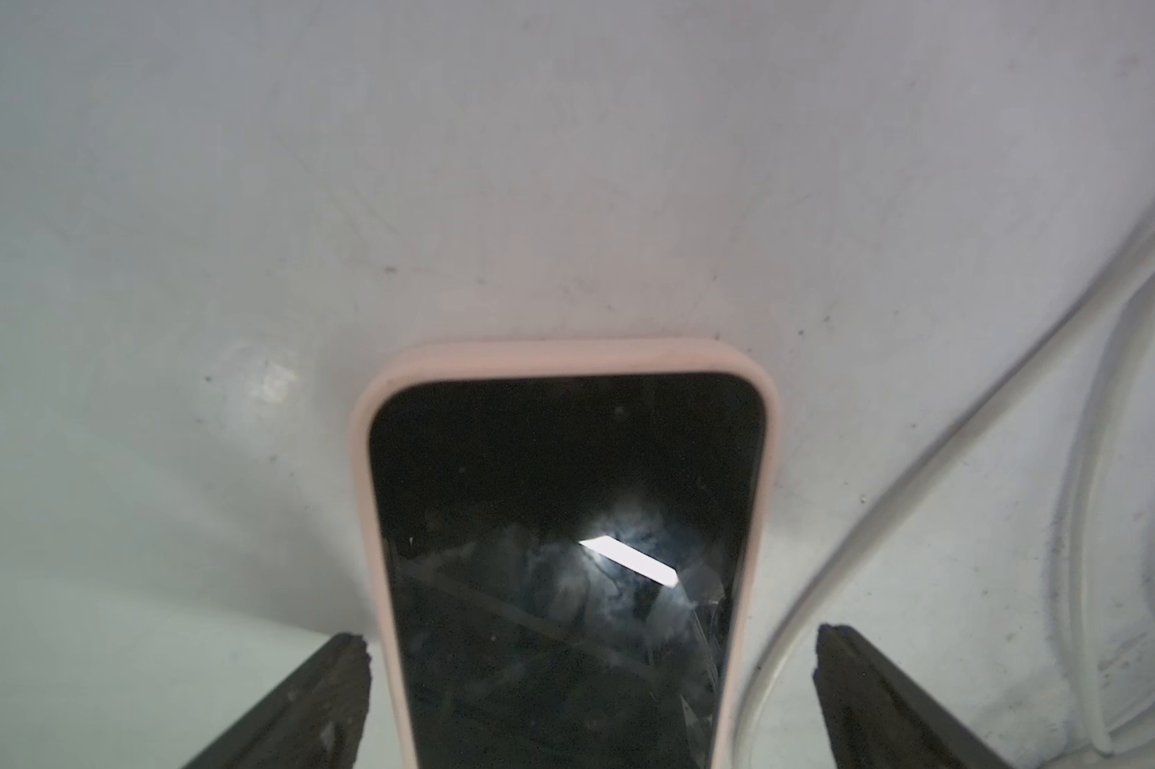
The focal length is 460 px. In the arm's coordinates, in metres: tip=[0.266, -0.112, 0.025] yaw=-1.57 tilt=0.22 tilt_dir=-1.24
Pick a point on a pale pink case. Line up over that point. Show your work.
Pale pink case: at (600, 362)
Where the gripper would land: (571, 625)
Error right in the image ≈ 0.006 m
Error up in the image ≈ 0.056 m
Image right, in the arm's axes = (cos(yaw), sin(yaw)) = (cos(-1.57), sin(-1.57)) = (0.001, -1.000)
Image up, in the arm's axes = (-sin(yaw), cos(yaw)) = (1.000, 0.001)
Move = error right × image right + error up × image up = 0.006 × (0.001, -1.000) + 0.056 × (1.000, 0.001) = (0.056, -0.006) m
Goal = tip + move = (0.266, -0.112) + (0.056, -0.006) = (0.322, -0.118) m
Distance to move = √(0.056² + (-0.006)²) = 0.056 m
Lined up already (within 0.02 m)? 0.056 ≥ 0.02, so no
